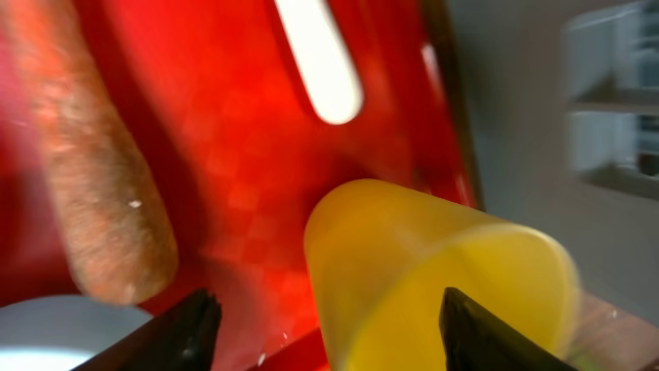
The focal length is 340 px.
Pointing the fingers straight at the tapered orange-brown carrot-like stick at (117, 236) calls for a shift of 72 mm to the left and 6 mm up.
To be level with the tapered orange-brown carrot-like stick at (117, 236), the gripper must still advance 24 mm.
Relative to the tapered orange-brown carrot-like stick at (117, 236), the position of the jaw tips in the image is lower.
